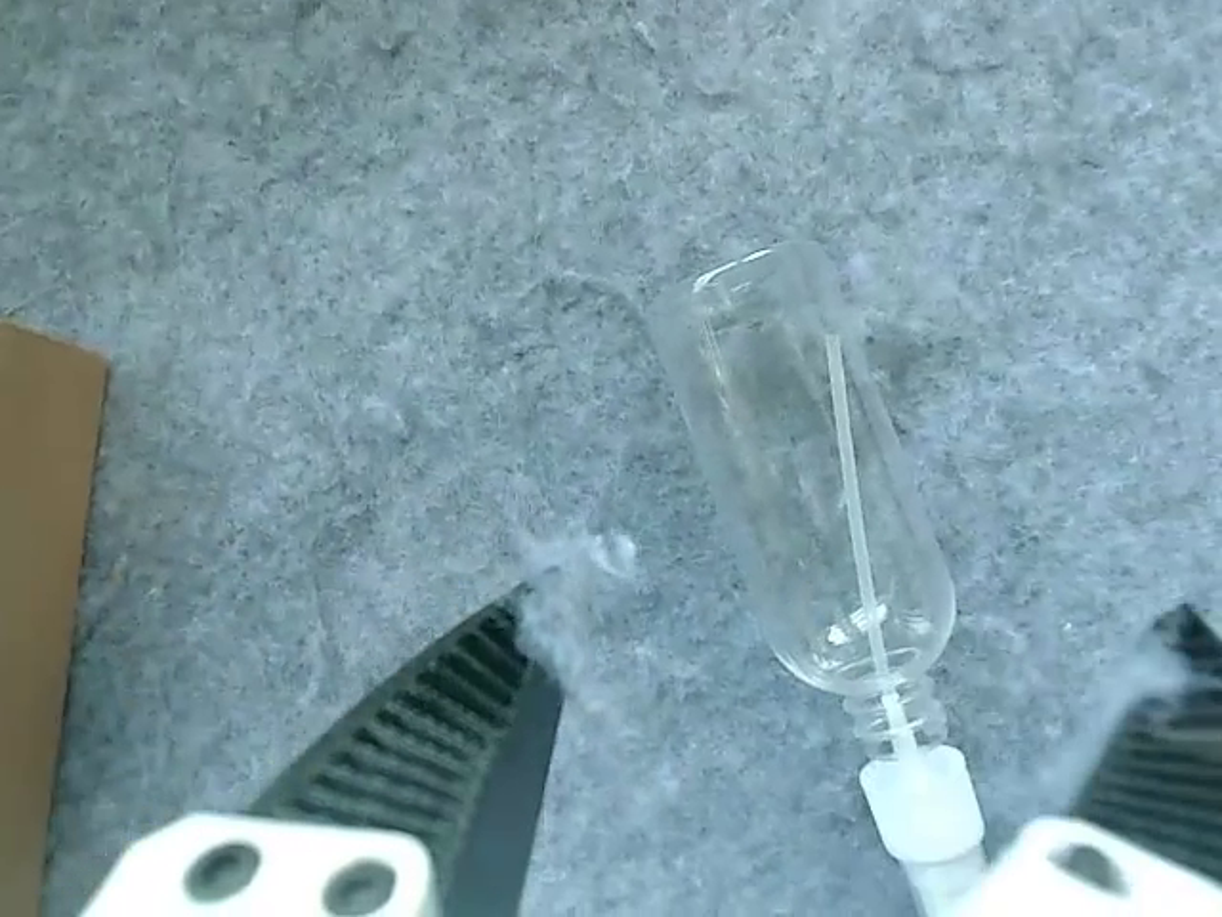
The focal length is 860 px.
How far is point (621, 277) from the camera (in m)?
0.22
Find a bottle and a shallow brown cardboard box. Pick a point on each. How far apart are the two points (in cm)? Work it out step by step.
Bottle: at (850, 591), depth ≈ 20.8 cm
Shallow brown cardboard box: at (52, 383), depth ≈ 20.0 cm
Offset across the image ≈ 19.3 cm
Depth offset = 20.8 − 20.0 = 0.8 cm
Total distance = √(offset across the image² + depth offset²) = √(19.3² + 0.8²) = 19.3 cm
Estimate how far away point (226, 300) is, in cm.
22.3
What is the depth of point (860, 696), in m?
0.20
